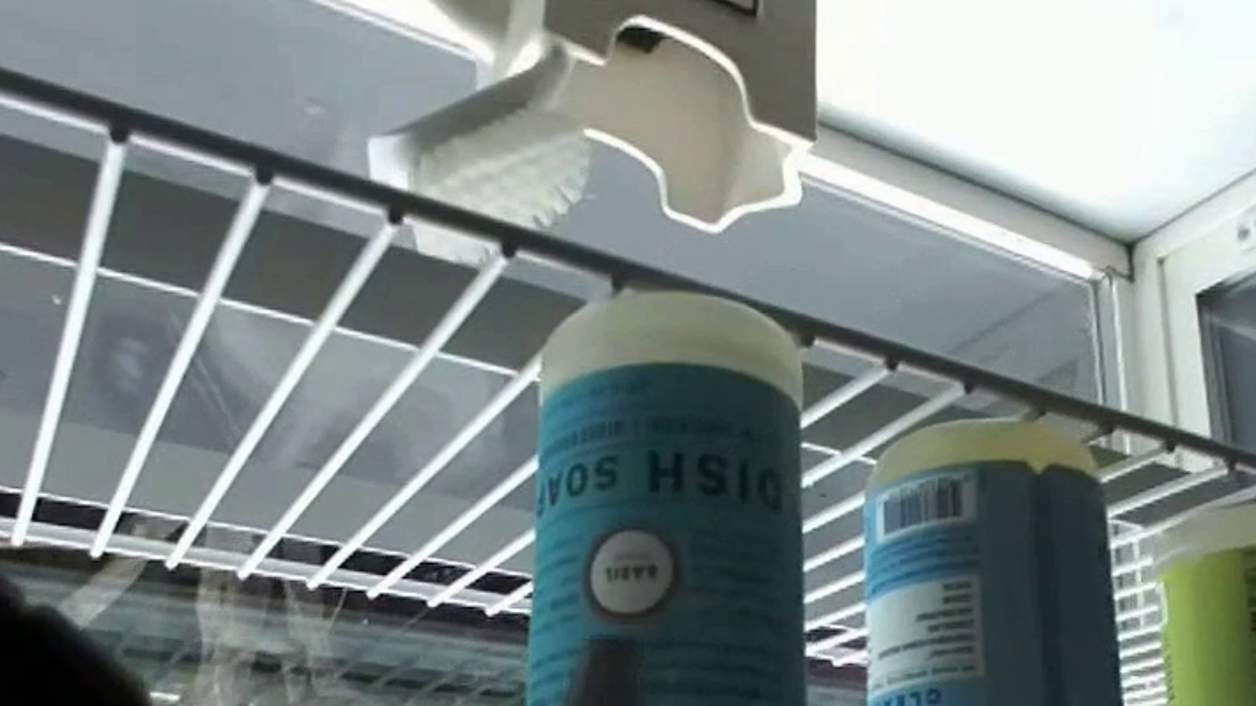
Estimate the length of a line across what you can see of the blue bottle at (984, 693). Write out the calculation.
Real size ≈ 6.4 cm
Endpoints: (867, 699), (1120, 687)
Apparent size = √((1120 - 867)² + (699 - 687)²) = 253 px
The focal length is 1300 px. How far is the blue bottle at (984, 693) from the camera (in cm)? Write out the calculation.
Distance = focal length · real size / apparent size = 1300 · 6.4 / 253 = 32.9 cm
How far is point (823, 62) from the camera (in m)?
0.722
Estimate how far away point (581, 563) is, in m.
0.270
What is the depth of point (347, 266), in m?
0.298
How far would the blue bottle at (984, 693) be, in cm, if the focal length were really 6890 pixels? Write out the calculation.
Distance = focal length · real size / apparent size = 6890 · 6.4 / 253 = 174.3 cm
